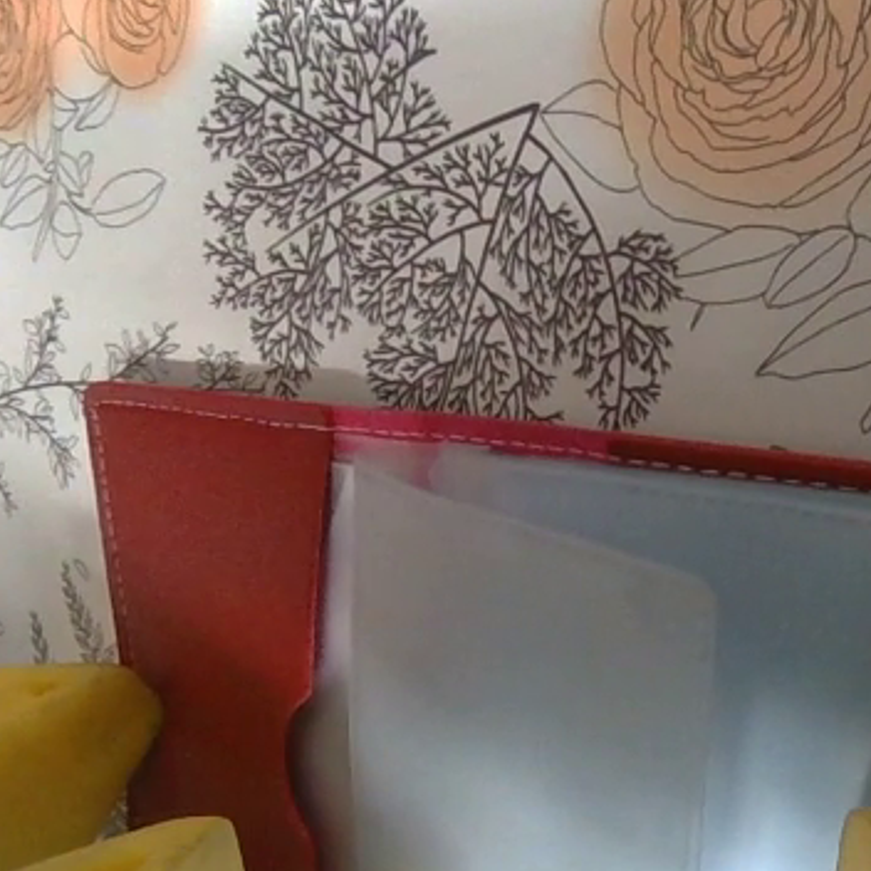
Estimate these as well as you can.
Suppose the wallet gets flicked horizontally so it leaves the picture as soon as possible. Does it go right or left?
(A) left
(B) right
B
Using the usual image convention with the origin at the top-left corner, which has a smaller row index: the red leather or the wallet?
(A) the wallet
(B) the red leather
B
If the aim is to nudge the wallet so it ends up nearer the red leather, should the gripper contact the wallet on its right or left side from the camera's perspective?
(A) left
(B) right
B
Do you agree or disagree: the gripper isn't to the left of the red leather in the wrist camera image.
(A) disagree
(B) agree
B
